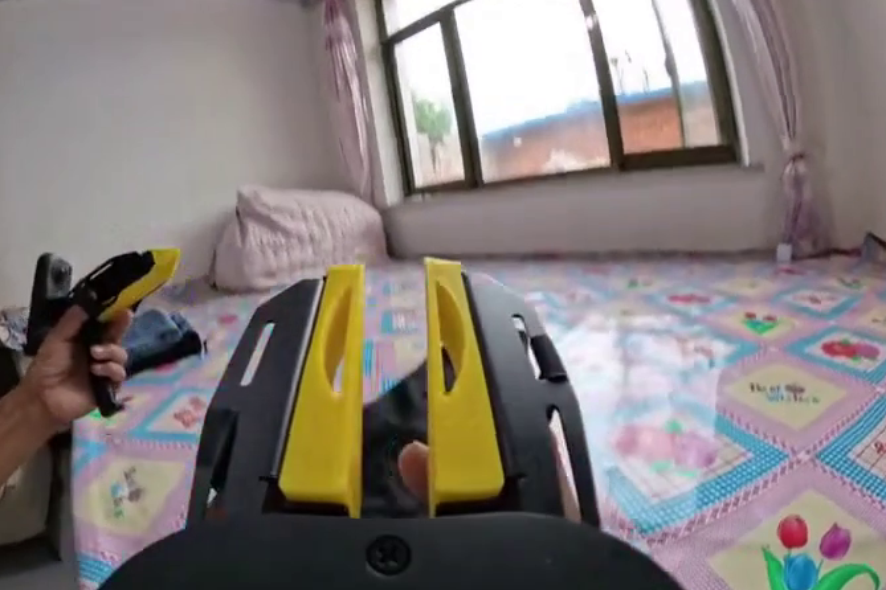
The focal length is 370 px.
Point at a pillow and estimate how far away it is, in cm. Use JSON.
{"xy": [272, 240], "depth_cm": 200.4}
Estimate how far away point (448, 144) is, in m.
2.317
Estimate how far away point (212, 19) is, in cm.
194.1
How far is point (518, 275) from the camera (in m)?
1.649
